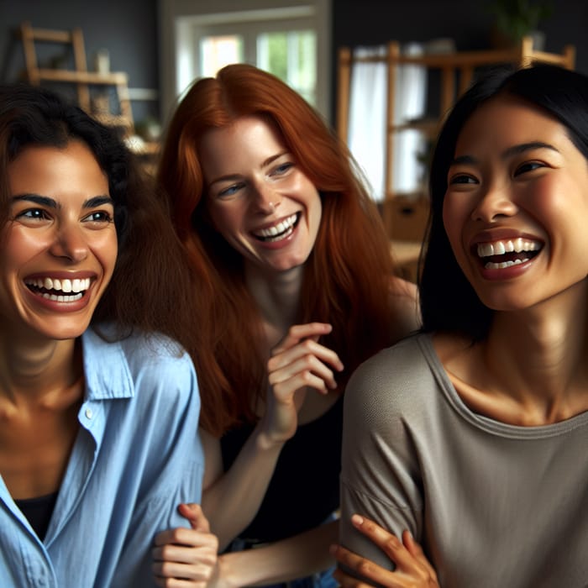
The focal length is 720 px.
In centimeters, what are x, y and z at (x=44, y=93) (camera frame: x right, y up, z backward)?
(-41, 33, -117)

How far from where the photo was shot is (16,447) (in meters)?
1.25

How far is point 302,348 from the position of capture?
1.34 m

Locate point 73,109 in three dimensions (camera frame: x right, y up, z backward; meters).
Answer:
(-0.36, 0.30, -1.18)

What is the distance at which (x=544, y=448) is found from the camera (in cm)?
112

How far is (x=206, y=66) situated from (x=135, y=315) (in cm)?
680

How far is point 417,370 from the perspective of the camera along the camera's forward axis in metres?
1.18

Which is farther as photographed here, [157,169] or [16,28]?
[16,28]

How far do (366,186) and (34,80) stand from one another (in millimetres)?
5530

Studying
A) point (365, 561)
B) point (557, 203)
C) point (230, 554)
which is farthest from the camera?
point (230, 554)

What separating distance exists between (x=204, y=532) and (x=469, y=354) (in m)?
0.58

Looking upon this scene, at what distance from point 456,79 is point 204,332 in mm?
5356

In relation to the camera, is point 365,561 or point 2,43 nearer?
point 365,561

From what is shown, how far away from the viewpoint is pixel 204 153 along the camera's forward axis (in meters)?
1.48

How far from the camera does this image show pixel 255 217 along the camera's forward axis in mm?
1481

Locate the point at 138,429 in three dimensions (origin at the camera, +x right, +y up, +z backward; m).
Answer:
(-0.28, -0.24, -1.28)

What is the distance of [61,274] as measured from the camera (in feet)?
3.60

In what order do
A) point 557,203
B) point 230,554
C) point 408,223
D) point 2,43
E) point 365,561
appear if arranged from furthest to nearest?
point 2,43
point 408,223
point 230,554
point 365,561
point 557,203

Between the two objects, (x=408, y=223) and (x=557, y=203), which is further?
(x=408, y=223)

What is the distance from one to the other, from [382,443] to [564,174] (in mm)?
504

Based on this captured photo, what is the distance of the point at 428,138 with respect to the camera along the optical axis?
204 inches

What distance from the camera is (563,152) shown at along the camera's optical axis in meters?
1.02

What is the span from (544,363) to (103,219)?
2.45 feet
